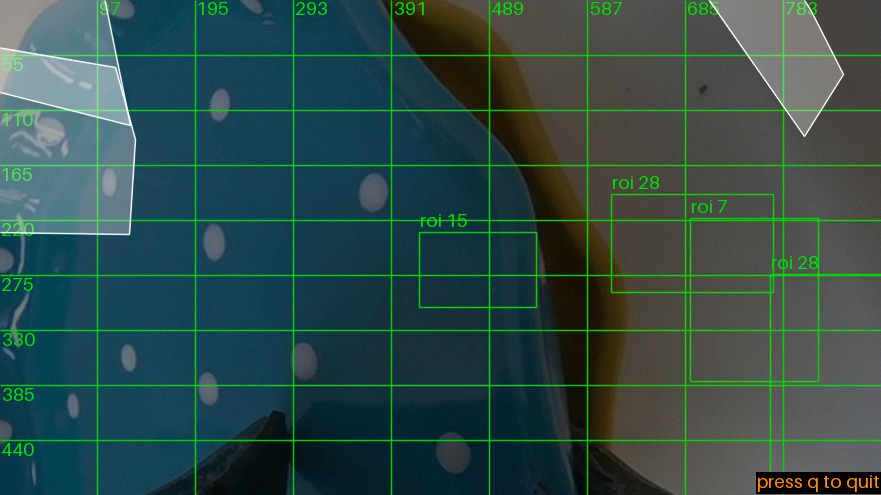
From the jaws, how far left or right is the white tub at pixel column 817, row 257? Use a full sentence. The side-to-side move that centers the gripper on the white tub at pixel column 817, row 257 is 75 mm to the right.
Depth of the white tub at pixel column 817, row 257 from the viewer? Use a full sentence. The range from the camera to the white tub at pixel column 817, row 257 is 135 mm.
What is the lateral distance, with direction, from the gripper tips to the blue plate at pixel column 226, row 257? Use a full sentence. The left-right offset of the blue plate at pixel column 226, row 257 with respect to the end effector is 39 mm to the left.
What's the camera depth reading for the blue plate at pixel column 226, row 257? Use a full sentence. The range from the camera to the blue plate at pixel column 226, row 257 is 150 mm.
